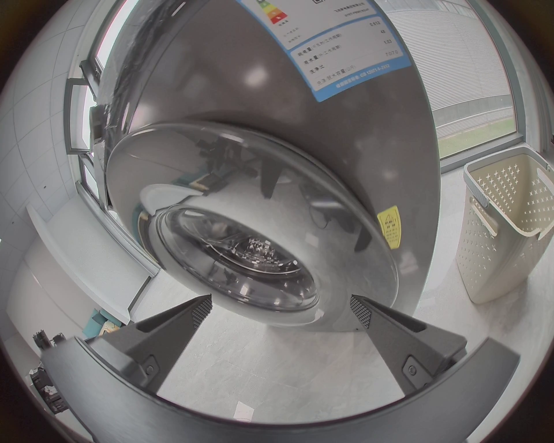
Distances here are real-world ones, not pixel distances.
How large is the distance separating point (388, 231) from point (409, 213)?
0.03 metres

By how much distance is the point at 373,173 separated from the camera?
0.10 meters

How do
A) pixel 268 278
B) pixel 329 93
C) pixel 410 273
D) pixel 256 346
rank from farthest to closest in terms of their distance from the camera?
pixel 256 346, pixel 268 278, pixel 410 273, pixel 329 93

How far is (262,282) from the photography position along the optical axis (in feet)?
1.24

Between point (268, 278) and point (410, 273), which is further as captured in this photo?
point (268, 278)

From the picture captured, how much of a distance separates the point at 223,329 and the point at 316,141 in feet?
3.31

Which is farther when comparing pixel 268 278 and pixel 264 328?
pixel 264 328

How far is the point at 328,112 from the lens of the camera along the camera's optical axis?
3.14 inches

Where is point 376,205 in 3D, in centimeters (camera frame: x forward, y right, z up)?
(11.2, 8.4, 1.3)

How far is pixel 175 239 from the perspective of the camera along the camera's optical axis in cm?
27.2

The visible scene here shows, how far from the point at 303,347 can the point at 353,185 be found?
623 mm

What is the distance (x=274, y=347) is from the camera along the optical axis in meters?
0.52

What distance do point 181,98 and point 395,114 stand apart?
16.1 cm

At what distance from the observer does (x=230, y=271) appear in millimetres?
381

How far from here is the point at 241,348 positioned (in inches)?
22.84

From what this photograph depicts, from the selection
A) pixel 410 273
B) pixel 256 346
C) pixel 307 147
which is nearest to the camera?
pixel 307 147

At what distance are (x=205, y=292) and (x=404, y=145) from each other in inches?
18.15

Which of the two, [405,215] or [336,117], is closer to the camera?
[336,117]

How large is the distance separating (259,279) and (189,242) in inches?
7.87

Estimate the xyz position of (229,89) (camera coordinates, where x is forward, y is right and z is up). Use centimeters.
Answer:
(8.2, -3.4, 9.3)

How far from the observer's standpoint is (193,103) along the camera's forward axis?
0.299 feet

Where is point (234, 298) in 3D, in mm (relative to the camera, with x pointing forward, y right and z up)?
(354, -111, -201)

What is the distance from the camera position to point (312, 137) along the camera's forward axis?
0.309ft
